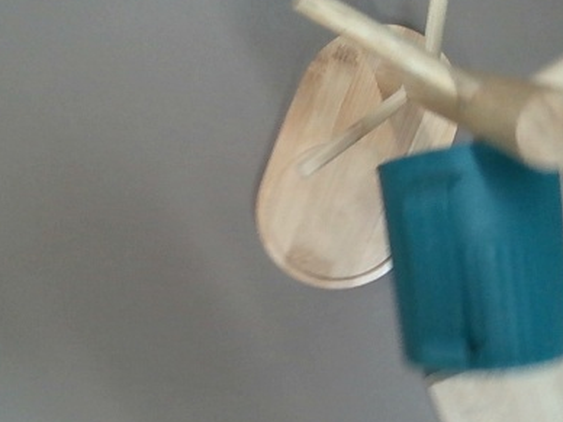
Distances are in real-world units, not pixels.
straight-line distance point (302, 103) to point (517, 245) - 258 mm
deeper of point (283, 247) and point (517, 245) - Point (283, 247)
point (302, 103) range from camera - 448 mm
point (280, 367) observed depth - 526 mm
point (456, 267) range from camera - 224 mm
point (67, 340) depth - 519 mm
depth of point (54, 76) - 453 mm
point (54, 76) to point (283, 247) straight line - 229 mm
